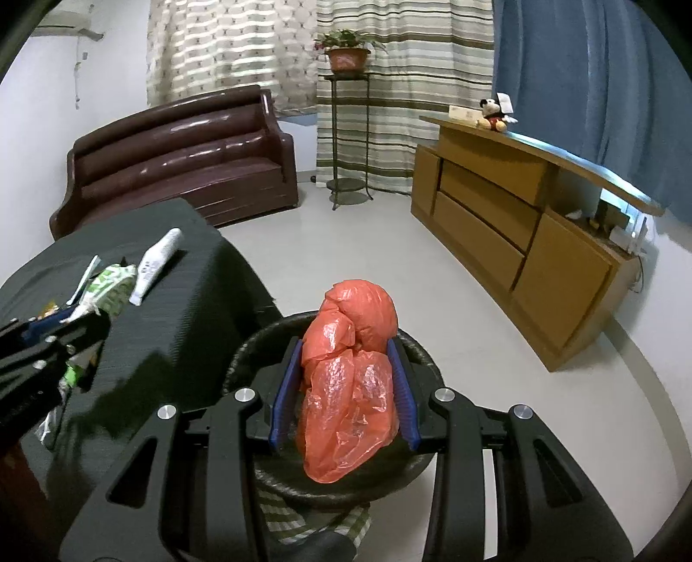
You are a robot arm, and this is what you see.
how far away is the crumpled red plastic bag at pixel [350, 381] from the camera in this shot 93 mm
For this image, is the dark bin at pixel [246, 350] less than 140 mm away from the camera? No
camera to the spot at [475, 401] distance pls 681 mm
Work out how far the spot at [239, 357] is from the camera's viewpoint. 274 mm
Estimate the camera's range to the spot at [363, 376]. 95 mm
